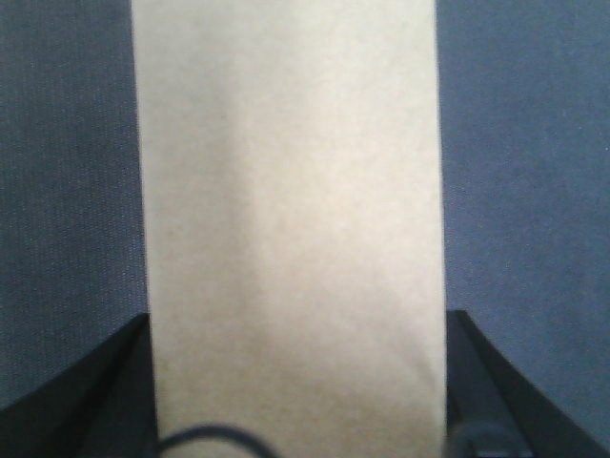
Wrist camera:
| the package near (x=291, y=191) range from camera | 7.9 centimetres |
| the spot at pixel (x=275, y=109) z-depth | 7.8 centimetres |
| distance from camera to the spot at pixel (x=546, y=25) | 27.0 centimetres |
| sensor-to-spot at pixel (x=62, y=170) distance | 24.2 centimetres |
| depth of the spot at pixel (x=282, y=139) | 7.9 centimetres |
| depth reading for the spot at pixel (x=520, y=420) | 6.9 centimetres |
| spatial distance the spot at pixel (x=62, y=170) to the package near (x=291, y=191) | 20.2 centimetres |
| camera depth of the spot at pixel (x=273, y=287) | 7.8 centimetres |
